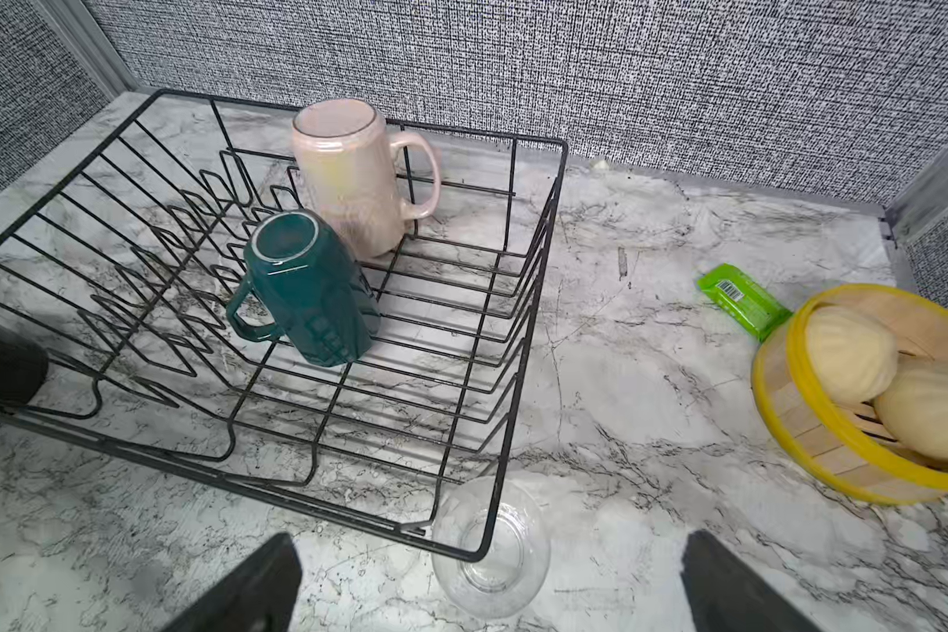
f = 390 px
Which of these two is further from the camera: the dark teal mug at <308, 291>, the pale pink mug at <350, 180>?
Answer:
the pale pink mug
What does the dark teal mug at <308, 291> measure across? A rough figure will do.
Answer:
11 cm
